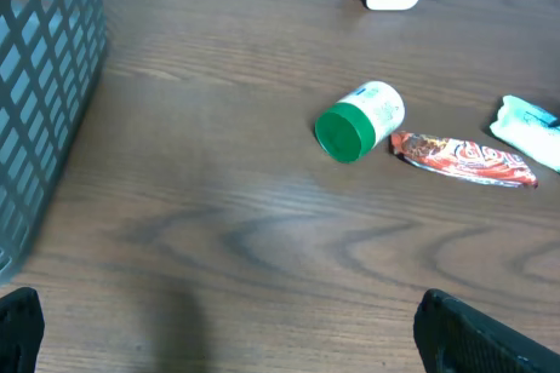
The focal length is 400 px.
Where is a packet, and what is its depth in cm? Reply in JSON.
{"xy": [483, 165], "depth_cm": 45.9}
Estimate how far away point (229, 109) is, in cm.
49.7
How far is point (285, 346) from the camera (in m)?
0.361
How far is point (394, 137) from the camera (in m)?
0.478
